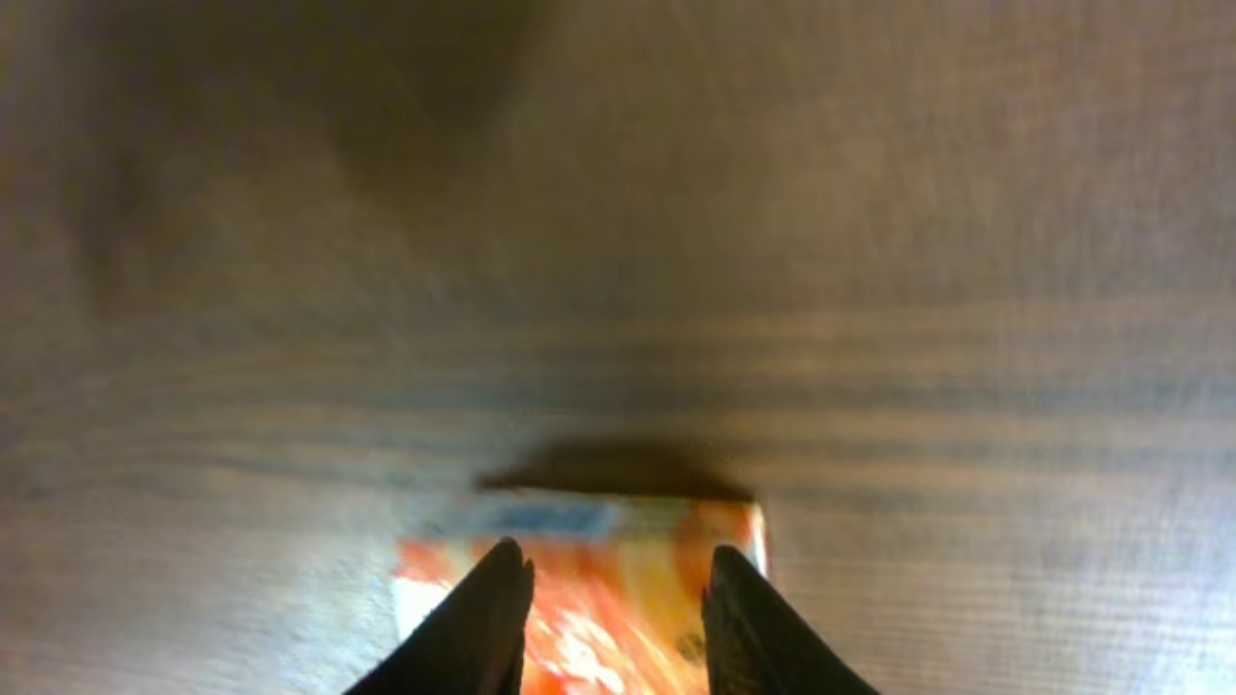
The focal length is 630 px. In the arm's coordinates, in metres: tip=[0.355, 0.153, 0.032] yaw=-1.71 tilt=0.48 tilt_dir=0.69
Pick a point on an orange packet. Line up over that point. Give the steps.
Orange packet: at (620, 549)
Going straight down, the gripper lands at: (654, 523)
Offset right in the image: about -0.005 m
Offset up in the image: about -0.004 m
Image right, in the arm's axes = (cos(yaw), sin(yaw)) = (cos(-1.71), sin(-1.71)) = (-0.139, -0.990)
Image up, in the arm's axes = (-sin(yaw), cos(yaw)) = (0.990, -0.139)
Move = offset right * image right + offset up * image up = -0.005 * (-0.139, -0.990) + (-0.004) * (0.990, -0.139) = (-0.003, 0.006) m
Goal = tip + move = (0.355, 0.153) + (-0.003, 0.006) = (0.352, 0.159) m
Length of the move = sqrt((-0.003)^2 + 0.006^2) = 0.007 m
Lined up already (within 0.02 m)? 0.007 < 0.02, so yes
